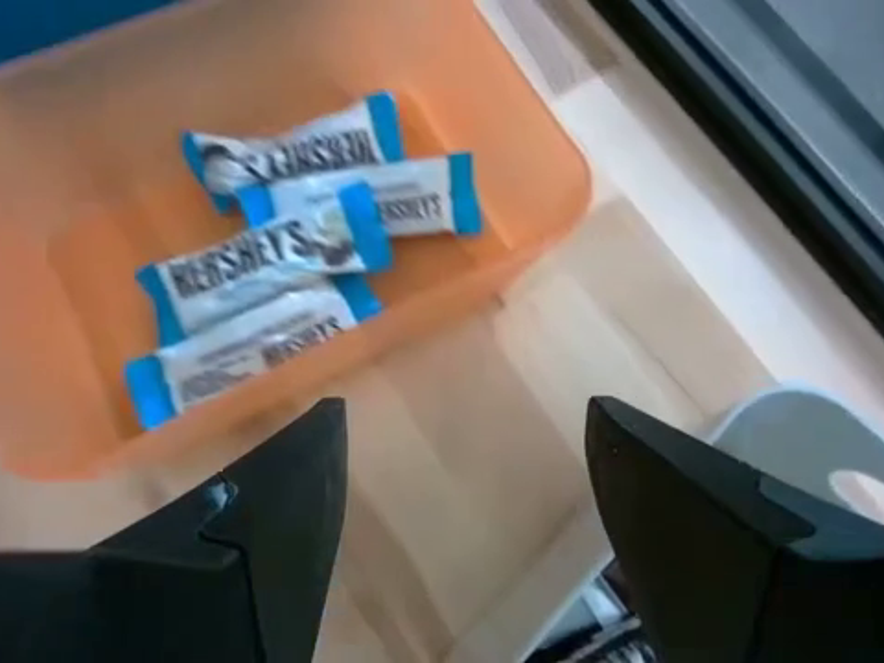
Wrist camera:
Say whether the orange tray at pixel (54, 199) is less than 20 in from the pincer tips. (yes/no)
Yes
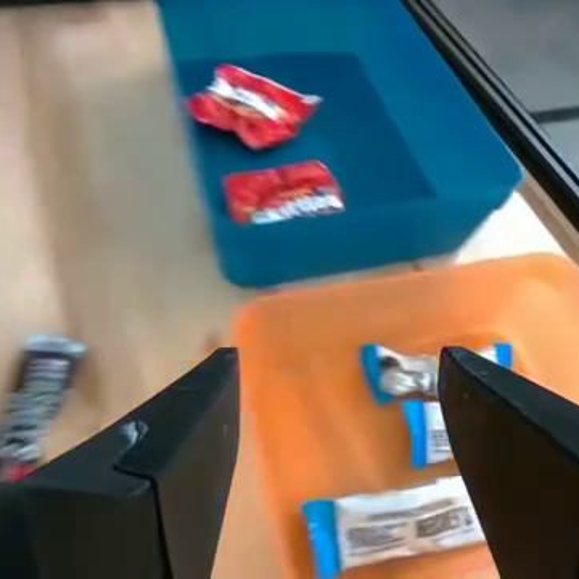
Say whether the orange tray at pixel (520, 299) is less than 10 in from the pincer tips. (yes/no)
Yes
